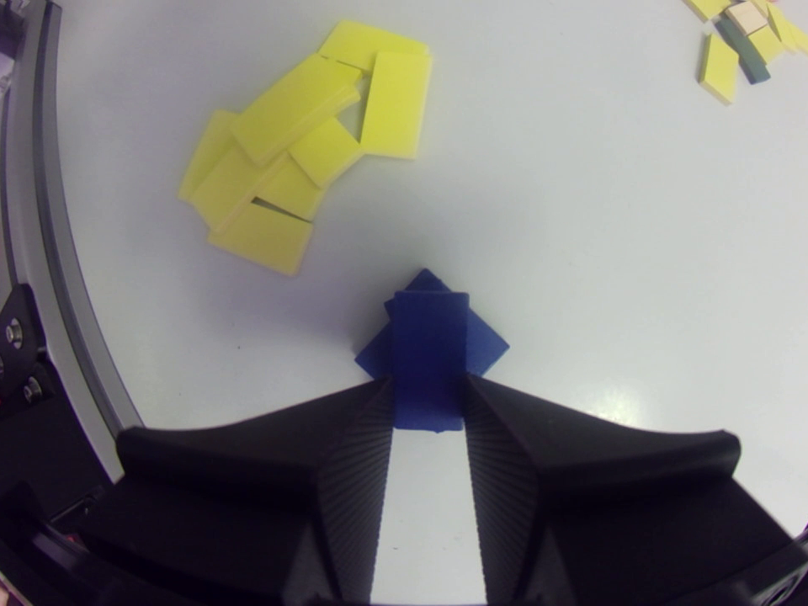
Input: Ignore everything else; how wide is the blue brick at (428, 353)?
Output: I'd put it at 2.5 cm.
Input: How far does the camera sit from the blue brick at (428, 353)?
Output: Its depth is about 13.1 cm.
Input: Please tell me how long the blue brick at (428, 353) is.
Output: 4.9 cm end to end.
